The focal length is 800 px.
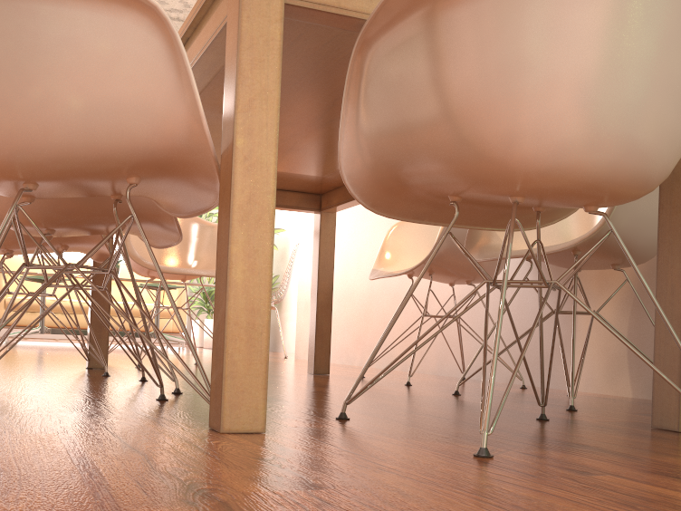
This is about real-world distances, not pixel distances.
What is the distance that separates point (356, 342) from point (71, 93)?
372 cm

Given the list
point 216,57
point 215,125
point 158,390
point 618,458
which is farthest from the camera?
point 215,125

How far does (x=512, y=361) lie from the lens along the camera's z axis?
343 centimetres

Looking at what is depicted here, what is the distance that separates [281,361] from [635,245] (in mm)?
3216

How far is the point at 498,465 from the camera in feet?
3.44

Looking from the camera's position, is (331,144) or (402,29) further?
(331,144)

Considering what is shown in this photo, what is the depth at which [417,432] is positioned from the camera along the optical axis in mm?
1385

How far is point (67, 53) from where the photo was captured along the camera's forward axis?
1293 millimetres

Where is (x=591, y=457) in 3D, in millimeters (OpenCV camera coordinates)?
(370, 297, 1175)

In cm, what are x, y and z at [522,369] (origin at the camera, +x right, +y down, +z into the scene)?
(76, 48, 336)

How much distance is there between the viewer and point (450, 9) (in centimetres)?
128

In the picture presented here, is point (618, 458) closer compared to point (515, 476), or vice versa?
point (515, 476)

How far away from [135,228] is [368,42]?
1.01 meters

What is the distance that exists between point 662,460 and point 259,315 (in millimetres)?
645

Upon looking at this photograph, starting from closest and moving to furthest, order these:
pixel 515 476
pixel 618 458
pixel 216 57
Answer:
pixel 515 476, pixel 618 458, pixel 216 57

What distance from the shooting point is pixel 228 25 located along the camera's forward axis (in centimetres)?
136

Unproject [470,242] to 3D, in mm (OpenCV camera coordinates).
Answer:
(414, -40, 2588)

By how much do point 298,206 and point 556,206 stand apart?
2.10 meters

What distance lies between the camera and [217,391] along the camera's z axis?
4.16ft

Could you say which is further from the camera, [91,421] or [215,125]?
[215,125]

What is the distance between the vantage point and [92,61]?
1307 millimetres

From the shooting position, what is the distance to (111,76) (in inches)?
52.0

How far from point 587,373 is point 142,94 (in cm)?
219
